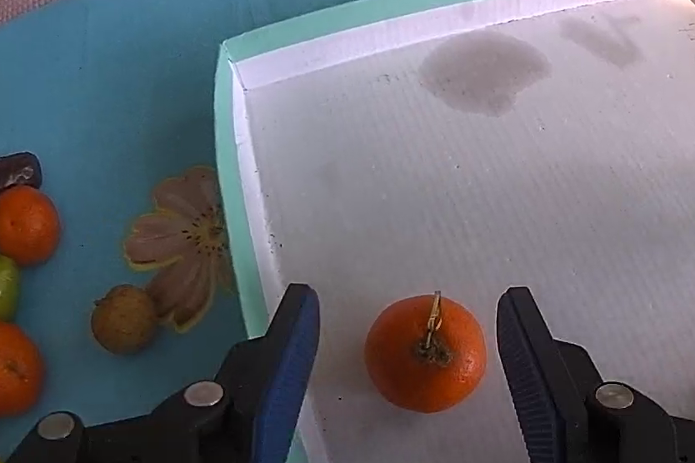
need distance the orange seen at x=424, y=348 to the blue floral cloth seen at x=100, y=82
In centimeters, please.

22.7 cm.

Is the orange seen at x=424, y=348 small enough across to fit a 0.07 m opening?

Yes.

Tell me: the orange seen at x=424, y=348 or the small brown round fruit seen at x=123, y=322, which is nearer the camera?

The orange.

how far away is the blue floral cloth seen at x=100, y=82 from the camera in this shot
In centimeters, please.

24.6 cm.

